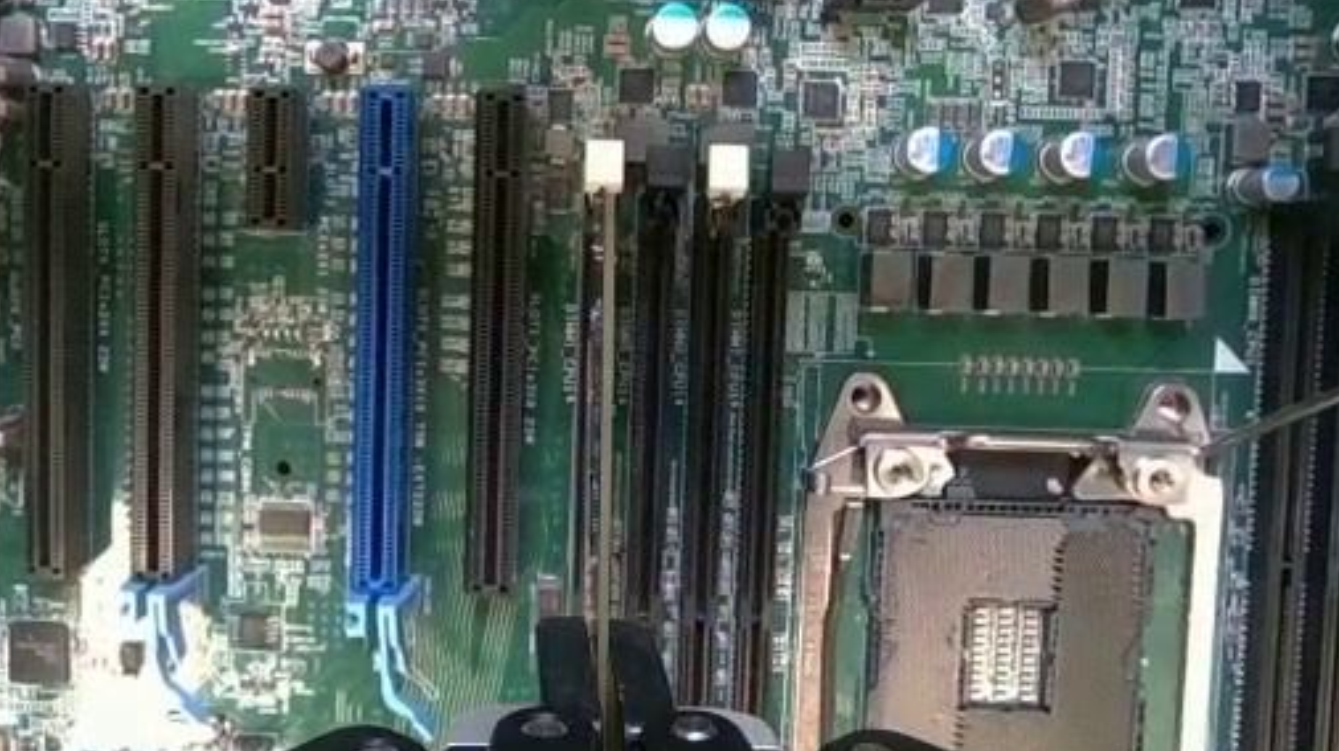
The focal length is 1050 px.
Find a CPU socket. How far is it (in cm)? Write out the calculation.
Position in the image: (1012, 612)
Edges: (799, 601), (1219, 615)
Size in the image = sqrt((1219 - 799)^2 + (615 - 601)^2) = 420 px
True size: about 7.7 cm
Distance from the camera = focal length * true size / size in the image = 1050 * 7.7 / 420 = 19.2 cm
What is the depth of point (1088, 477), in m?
0.19
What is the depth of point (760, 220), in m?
0.18
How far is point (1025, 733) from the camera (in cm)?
19.1
